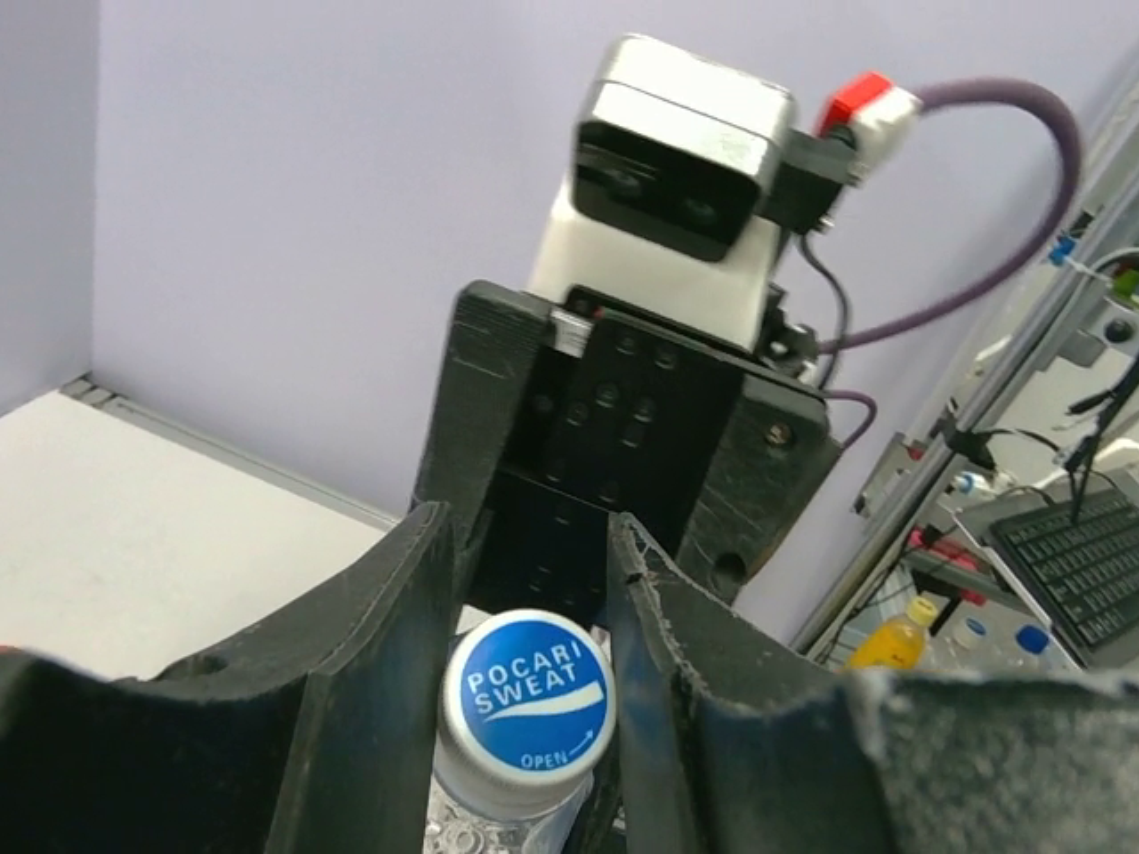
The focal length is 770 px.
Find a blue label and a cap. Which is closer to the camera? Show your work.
Blue label: pixel (533, 671), depth: about 12.8 cm
Cap: pixel (920, 609), depth: about 86.7 cm
Comparison: 12.8 < 86.7
Answer: blue label
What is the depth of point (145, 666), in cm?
73.4
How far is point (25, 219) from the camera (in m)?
0.842
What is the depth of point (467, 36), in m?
0.770
